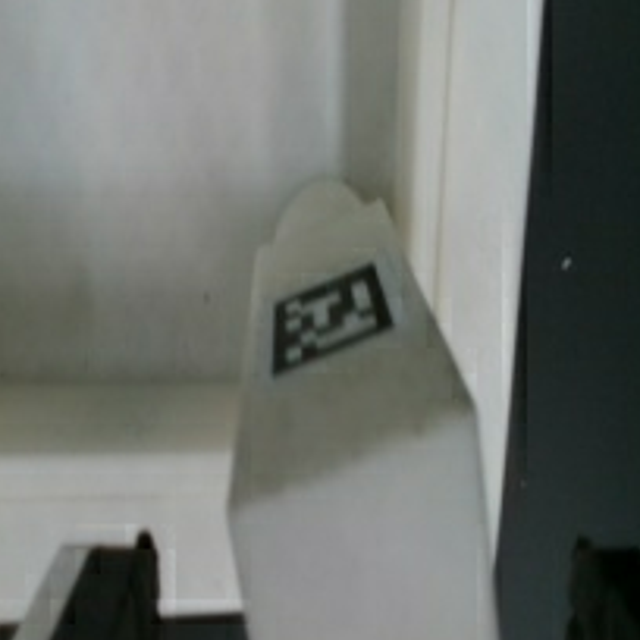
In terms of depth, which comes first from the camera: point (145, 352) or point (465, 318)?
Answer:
point (465, 318)
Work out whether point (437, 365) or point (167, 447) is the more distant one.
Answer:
point (167, 447)
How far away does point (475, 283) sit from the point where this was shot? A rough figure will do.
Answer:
12 centimetres
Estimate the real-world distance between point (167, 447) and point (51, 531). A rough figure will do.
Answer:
3 centimetres
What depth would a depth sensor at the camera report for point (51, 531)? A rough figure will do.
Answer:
13 centimetres
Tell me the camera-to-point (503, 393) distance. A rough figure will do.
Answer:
13 centimetres
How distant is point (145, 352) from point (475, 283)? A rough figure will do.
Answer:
9 centimetres
